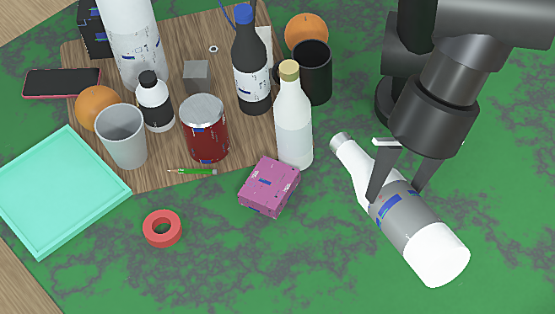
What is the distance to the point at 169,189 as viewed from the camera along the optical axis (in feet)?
4.47

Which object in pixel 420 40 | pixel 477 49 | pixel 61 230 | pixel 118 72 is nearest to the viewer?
pixel 477 49

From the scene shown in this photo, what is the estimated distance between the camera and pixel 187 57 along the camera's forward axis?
5.039ft

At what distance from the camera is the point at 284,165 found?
1.34m

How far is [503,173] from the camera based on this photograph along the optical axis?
134.0 centimetres

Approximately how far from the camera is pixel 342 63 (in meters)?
1.50

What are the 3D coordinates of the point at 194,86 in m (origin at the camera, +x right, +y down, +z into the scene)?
(-0.151, -0.129, 1.466)

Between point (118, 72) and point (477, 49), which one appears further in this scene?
point (118, 72)

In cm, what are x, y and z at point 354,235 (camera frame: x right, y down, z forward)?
(12.4, 12.6, 129.0)

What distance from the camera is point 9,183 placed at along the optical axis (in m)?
1.39

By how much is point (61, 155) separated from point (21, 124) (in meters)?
0.12

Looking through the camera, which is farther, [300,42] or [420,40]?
[300,42]

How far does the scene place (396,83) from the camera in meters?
1.36

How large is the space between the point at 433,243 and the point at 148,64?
0.75 metres

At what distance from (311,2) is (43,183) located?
24.70 inches

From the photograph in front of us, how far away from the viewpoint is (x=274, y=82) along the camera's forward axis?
147.5 centimetres

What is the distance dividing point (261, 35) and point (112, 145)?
14.11 inches
